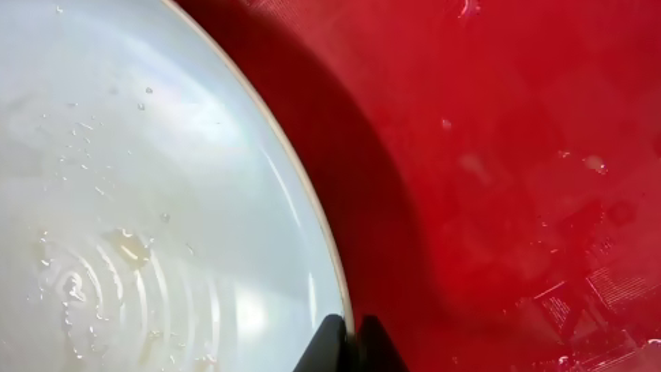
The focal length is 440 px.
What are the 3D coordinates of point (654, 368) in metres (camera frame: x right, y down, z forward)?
(0.071, 0.040, 0.094)

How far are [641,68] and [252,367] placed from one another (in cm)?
11.0

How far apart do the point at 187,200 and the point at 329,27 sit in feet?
0.174

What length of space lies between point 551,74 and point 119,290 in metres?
0.118

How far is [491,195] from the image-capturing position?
0.093m

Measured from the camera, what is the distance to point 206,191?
4.21 inches

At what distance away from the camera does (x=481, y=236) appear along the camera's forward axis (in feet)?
0.315

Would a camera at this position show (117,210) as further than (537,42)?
Yes

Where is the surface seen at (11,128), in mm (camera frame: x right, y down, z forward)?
(-83, -15, 118)

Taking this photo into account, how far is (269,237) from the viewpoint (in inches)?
4.15

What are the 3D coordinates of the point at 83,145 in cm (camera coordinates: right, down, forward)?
(-6.2, -1.0, 11.3)

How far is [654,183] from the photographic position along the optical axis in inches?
3.33

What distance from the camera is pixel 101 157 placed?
0.113m

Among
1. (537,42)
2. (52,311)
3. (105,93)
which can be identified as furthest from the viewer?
(52,311)

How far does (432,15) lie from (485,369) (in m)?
0.081

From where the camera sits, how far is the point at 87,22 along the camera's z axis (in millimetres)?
103

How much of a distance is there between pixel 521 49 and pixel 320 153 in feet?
0.154

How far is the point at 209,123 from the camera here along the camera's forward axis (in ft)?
0.336

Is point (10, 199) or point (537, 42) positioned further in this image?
point (10, 199)

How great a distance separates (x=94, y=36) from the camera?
0.104 m

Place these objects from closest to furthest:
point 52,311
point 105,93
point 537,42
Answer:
point 537,42 → point 105,93 → point 52,311

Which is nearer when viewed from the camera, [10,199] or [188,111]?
[188,111]
